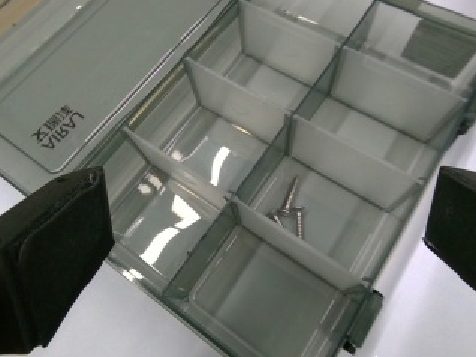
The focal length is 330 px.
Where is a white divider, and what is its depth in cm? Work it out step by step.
Location: (364, 173)
Endpoints: (294, 136), (403, 195)
Apparent size = √((403 − 294)² + (195 − 136)²) = 124 px
True size ≈ 5.8 cm
Depth = focal length × true size ÷ apparent size = 330 × 5.8 ÷ 124 = 15.4 cm
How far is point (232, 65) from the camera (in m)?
0.21
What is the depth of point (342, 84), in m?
0.19
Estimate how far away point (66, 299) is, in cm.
6.9
